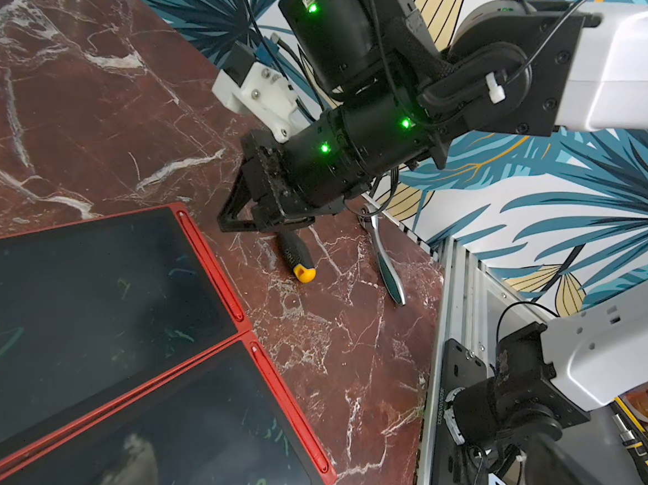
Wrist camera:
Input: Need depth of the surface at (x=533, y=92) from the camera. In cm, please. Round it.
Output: 20
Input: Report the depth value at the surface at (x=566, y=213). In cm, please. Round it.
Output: 58
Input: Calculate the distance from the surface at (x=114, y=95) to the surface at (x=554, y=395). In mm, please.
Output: 527
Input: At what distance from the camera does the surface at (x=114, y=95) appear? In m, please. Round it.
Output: 0.42
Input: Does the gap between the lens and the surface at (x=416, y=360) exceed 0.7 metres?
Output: Nope
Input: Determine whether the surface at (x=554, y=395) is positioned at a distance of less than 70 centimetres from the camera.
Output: Yep
